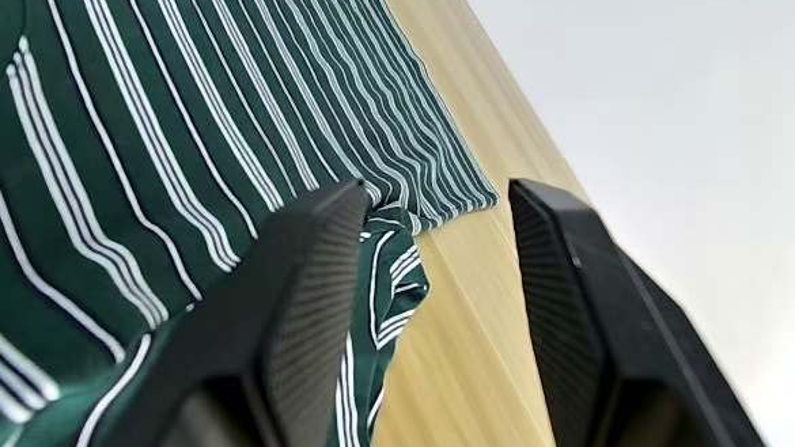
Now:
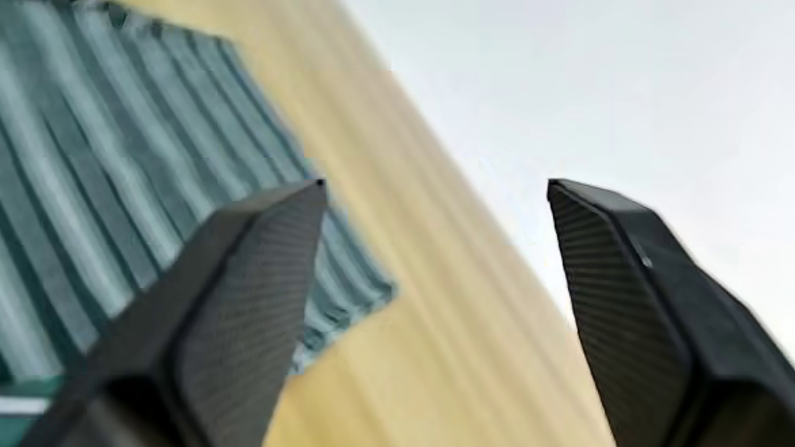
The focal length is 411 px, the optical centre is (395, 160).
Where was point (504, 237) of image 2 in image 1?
[530, 110]
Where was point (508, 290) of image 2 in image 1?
[527, 154]
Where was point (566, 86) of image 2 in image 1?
out of view
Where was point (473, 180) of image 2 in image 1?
[504, 53]
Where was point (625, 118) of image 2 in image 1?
out of view
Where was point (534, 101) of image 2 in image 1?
out of view
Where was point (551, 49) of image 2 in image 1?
out of view
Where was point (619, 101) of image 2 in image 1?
out of view
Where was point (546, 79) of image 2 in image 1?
out of view
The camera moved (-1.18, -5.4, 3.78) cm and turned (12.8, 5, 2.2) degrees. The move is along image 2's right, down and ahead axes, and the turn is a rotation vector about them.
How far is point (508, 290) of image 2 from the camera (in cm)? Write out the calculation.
Match in image 1: (527, 154)
Lens distortion: small
Corrected for the turn = (527, 154) rotated by (-12.8, -5, -2.2) degrees = (492, 242)
Parallax in y = 242 - 290 = -48 px
Pixels from centre = 242 - 160 = 82 px
Depth = (focal length × move down - pixels from centre × move ahead) / parallax = (411 × (-5.4) - 82 × 3.78) / (-48) = (-2219.4 - 309.96) / (-48) = -2529.36 / (-48) = 52.7 cm
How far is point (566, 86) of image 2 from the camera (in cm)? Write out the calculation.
Match in image 1: out of view, so can't triangulate
Depth ≈ 57.7 cm
